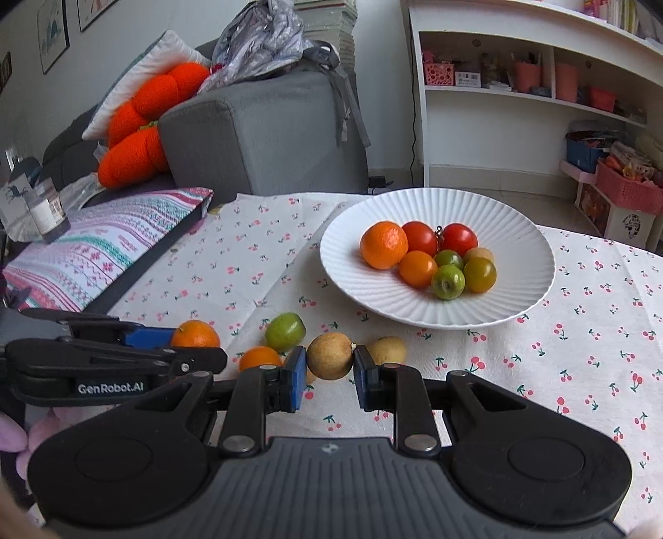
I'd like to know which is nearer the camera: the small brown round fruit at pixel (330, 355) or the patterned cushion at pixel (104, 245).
The small brown round fruit.
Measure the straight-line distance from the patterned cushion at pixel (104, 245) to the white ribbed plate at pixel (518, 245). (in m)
0.501 m.
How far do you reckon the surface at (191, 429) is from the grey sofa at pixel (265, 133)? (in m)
0.522 m.
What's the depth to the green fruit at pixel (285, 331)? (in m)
0.232 m.
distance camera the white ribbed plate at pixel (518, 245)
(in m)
0.251 m.
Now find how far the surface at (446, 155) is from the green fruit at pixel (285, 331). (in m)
1.211 m.
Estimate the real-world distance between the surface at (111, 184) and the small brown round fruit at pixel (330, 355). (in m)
0.728 m.
